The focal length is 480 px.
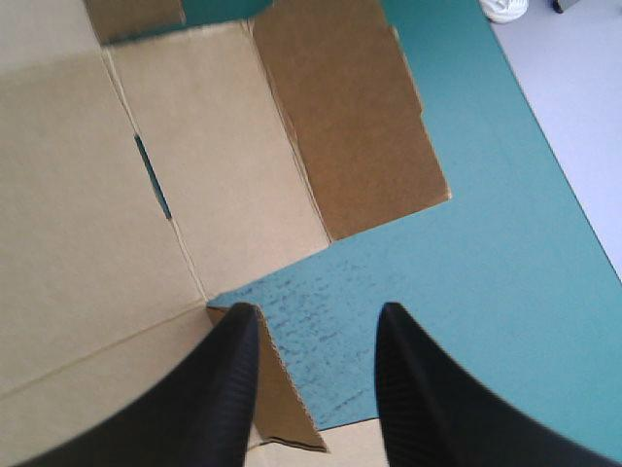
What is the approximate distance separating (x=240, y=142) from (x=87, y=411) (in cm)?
20.0

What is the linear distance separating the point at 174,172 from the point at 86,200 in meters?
0.06

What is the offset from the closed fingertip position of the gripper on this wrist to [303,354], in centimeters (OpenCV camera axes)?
(-0.6, 7.2, 22.6)

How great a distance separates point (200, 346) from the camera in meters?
0.10

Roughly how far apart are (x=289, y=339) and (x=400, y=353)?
0.26 meters

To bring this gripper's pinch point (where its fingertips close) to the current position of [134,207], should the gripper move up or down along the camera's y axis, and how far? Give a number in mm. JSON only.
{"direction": "up", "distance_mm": 34}

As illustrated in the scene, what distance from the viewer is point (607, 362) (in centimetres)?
45.2

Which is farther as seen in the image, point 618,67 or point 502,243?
point 618,67

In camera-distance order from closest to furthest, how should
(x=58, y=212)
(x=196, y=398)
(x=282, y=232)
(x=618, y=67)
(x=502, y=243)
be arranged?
1. (x=196, y=398)
2. (x=58, y=212)
3. (x=282, y=232)
4. (x=502, y=243)
5. (x=618, y=67)

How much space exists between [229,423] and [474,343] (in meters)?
0.35

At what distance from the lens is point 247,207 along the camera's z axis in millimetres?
346

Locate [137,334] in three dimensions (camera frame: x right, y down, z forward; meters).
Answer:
(-0.111, 0.079, 0.311)

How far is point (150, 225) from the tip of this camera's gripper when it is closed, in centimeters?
22.7

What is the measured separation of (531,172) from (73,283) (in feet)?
1.29

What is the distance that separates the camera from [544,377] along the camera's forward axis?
42.1 cm

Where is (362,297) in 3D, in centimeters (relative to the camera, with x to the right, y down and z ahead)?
(4.0, 6.7, 37.0)

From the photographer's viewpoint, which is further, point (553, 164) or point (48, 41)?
point (553, 164)

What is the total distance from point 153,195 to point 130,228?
0.03m

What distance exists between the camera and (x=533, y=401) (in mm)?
412

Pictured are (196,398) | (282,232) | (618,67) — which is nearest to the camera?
(196,398)

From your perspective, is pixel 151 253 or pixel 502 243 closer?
pixel 151 253

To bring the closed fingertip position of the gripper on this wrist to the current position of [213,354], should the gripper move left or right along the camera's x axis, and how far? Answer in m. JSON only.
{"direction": "left", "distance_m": 0.020}

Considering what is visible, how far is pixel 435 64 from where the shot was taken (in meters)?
0.42

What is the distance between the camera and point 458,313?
0.40 metres

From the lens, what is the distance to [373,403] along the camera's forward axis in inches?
14.27

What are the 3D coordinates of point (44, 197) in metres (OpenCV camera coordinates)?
(-0.165, -0.008, 0.301)

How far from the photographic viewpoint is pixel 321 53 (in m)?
0.34
